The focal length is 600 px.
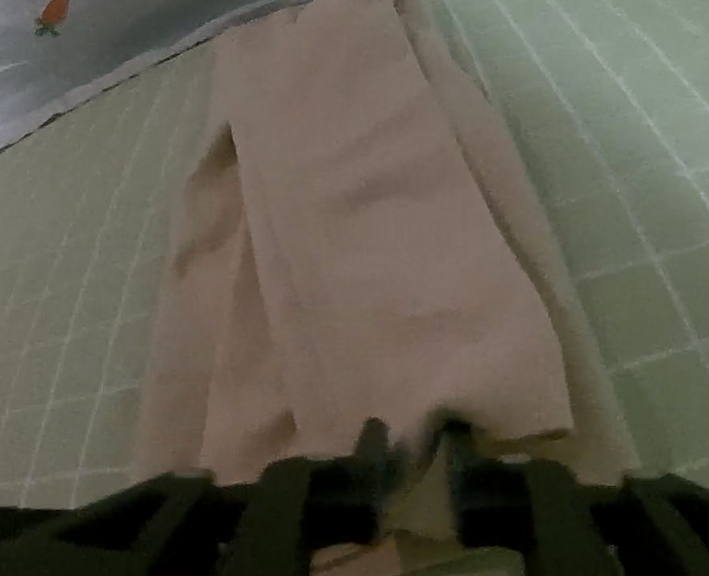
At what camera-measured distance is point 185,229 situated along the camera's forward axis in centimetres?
33.8

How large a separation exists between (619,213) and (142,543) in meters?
0.25

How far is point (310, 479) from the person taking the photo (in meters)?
0.09

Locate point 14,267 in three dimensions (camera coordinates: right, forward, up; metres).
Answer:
(-0.263, 0.408, 0.016)

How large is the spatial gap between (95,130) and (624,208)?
0.48 metres

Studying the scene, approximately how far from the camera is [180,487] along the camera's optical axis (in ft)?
0.28

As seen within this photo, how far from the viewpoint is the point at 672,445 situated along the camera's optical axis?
0.577 feet

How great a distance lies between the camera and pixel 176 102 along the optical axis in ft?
1.62

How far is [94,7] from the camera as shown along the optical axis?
0.56 meters

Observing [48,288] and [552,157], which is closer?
[552,157]

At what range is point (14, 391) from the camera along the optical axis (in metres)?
0.31

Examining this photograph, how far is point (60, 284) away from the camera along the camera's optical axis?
36.7 centimetres

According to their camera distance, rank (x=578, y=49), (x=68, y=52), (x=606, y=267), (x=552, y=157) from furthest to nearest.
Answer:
(x=68, y=52) → (x=578, y=49) → (x=552, y=157) → (x=606, y=267)

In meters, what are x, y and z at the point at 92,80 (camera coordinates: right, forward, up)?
(-0.305, 0.612, 0.235)

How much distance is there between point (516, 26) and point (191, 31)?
0.36 meters

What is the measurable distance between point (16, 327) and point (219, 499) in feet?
1.11

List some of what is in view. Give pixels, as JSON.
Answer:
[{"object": "trousers", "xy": [361, 225]}]

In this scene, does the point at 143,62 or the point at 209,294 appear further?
the point at 143,62
